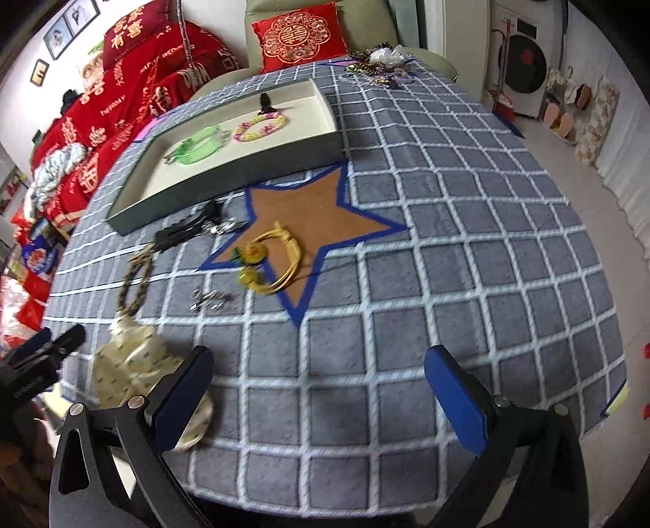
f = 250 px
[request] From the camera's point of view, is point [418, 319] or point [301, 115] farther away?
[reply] point [301, 115]
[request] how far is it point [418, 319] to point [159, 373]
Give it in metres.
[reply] 0.164 metres
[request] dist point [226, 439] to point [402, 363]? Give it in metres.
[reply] 0.121 metres
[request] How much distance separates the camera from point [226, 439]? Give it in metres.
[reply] 0.128 metres
